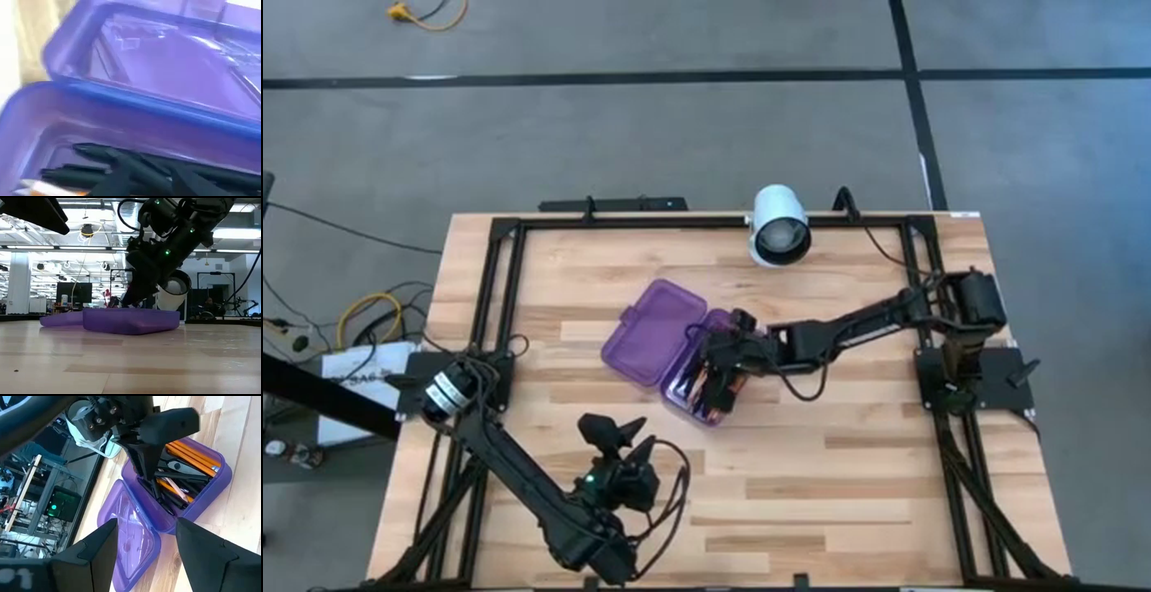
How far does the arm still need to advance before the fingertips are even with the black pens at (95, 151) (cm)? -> 5.7 cm or so.
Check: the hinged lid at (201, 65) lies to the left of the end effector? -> No
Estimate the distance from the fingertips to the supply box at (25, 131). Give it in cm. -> Around 11.7 cm, I'd say.
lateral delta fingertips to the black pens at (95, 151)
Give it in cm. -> Just about 3.4 cm to the left.
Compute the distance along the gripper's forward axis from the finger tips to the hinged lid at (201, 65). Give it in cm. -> It's 12.8 cm.
